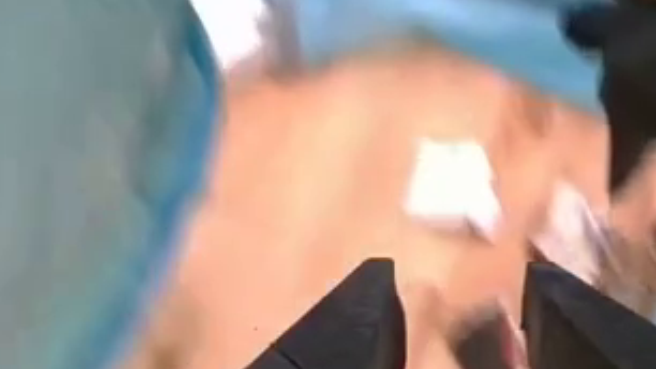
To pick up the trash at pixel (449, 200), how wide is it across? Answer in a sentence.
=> The estimated width of the trash at pixel (449, 200) is 6.1 cm.
